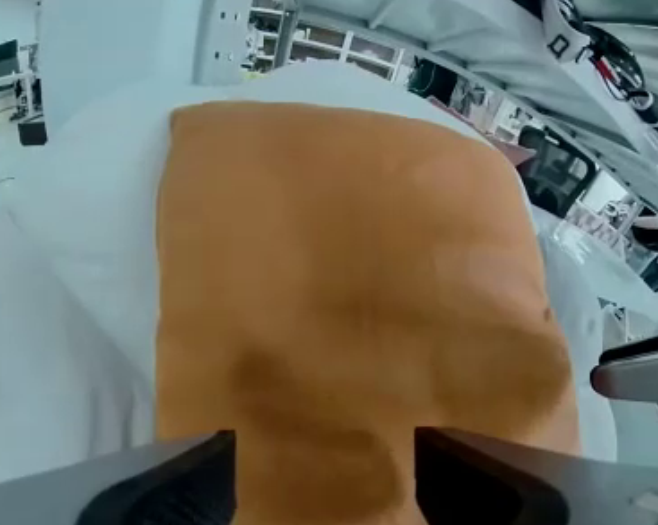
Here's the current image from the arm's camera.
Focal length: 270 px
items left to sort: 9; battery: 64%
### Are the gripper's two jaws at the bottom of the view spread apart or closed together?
Spread apart

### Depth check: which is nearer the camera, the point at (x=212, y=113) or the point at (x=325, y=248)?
point at (x=325, y=248)

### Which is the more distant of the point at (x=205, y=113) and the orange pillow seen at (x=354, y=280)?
point at (x=205, y=113)

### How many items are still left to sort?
9 items

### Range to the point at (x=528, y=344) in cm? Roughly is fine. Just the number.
16

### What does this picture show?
A gripper's view of a large orange-brown cushion-like object against white material, with metal shelving and clutter in the background.

